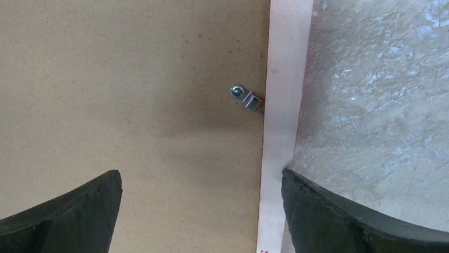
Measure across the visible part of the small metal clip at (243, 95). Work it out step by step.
True size ≈ 2.1 cm
Edge pixels: (232, 87), (263, 109)
Size in the image = sqrt((263 - 232)^2 + (109 - 87)^2) = 38 px
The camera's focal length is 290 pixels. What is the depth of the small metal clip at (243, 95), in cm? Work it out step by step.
Depth = focal length * true size / size in the image = 290 * 2.1 / 38 = 16.0 cm
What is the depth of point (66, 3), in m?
0.147
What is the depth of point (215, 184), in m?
0.192
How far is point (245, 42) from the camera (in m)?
0.140
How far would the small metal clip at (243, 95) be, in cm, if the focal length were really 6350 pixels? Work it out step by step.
Depth = focal length * true size / size in the image = 6350 * 2.1 / 38 = 350.9 cm
